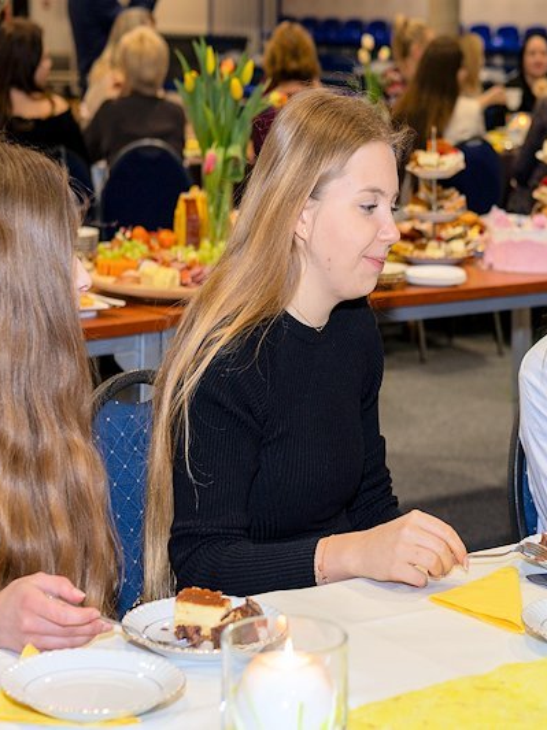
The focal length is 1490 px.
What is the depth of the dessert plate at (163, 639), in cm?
154.6
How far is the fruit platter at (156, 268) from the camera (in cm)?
357.2
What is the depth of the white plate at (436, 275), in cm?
381.8
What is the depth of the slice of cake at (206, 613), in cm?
152.3
